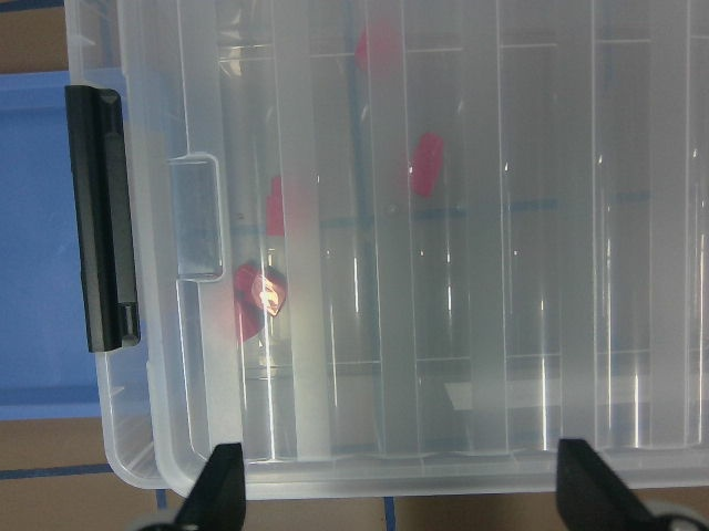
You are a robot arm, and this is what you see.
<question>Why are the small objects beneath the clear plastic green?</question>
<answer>They are red or pink, not green.</answer>
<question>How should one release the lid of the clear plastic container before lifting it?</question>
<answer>One should pull the black latch on its side outward to unfasten it before lifting the lid.</answer>
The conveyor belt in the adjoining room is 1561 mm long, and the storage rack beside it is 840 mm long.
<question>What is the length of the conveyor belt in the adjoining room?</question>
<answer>The conveyor belt in the adjoining room is 1561 mm long.</answer>
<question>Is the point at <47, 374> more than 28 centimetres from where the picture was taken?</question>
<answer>yes</answer>
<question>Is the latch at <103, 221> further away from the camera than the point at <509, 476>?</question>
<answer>yes</answer>
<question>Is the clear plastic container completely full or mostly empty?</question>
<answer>The container is mostly empty, with only a few items inside.</answer>
